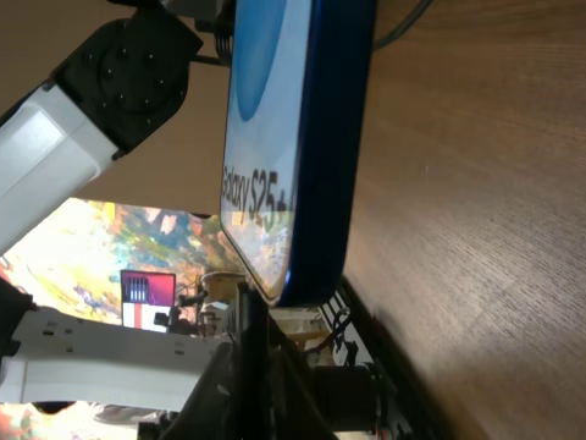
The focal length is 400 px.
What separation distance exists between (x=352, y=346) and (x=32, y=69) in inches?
28.50

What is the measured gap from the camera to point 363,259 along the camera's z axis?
20.53 inches

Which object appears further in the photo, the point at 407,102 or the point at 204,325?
the point at 204,325

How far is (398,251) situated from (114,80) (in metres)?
0.337

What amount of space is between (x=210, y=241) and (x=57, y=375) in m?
2.296

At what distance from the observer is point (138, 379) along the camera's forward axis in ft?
1.025

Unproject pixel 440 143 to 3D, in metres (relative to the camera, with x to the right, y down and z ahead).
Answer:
(0.140, -0.073, 0.394)

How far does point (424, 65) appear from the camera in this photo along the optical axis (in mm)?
430

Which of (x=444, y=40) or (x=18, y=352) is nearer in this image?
(x=18, y=352)

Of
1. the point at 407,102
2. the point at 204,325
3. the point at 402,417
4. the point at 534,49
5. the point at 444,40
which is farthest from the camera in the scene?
the point at 204,325

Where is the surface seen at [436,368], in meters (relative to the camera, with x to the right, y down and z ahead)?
(0.129, 0.135, 0.371)

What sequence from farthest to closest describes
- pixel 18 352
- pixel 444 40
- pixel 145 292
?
pixel 145 292
pixel 444 40
pixel 18 352

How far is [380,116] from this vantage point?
0.512 meters

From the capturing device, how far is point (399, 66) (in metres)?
0.478

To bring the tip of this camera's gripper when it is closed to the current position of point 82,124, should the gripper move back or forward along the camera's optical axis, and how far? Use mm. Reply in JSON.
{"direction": "forward", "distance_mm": 123}

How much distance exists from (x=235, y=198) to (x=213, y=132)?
0.733m

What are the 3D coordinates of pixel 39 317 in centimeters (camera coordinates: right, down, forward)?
(-21.1, 8.1, 31.2)

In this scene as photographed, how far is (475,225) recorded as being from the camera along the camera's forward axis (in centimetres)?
34.1

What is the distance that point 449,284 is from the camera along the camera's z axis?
36.5cm

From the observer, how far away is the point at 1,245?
9.48 inches

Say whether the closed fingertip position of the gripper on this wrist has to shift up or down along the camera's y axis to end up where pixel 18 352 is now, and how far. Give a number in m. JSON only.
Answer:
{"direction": "down", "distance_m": 0.065}

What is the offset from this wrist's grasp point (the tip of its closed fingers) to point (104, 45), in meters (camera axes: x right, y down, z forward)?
(-0.093, -0.128, 0.109)

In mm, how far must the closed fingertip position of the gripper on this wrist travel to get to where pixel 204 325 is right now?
2203

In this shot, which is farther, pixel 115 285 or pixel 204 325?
pixel 115 285

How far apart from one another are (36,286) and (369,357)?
261.1 cm

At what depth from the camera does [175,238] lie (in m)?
2.500

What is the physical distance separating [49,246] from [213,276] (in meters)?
1.029
